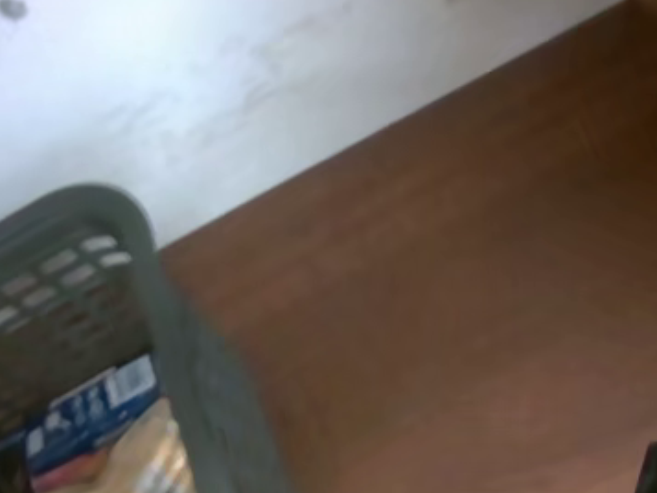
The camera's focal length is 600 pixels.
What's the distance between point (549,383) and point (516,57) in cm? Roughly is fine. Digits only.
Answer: 39
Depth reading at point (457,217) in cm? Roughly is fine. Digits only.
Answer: 64
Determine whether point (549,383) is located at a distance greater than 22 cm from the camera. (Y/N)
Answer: Y
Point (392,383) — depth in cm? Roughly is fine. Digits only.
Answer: 58
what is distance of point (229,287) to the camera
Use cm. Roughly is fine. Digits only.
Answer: 68
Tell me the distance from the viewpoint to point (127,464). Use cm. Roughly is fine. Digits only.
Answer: 52
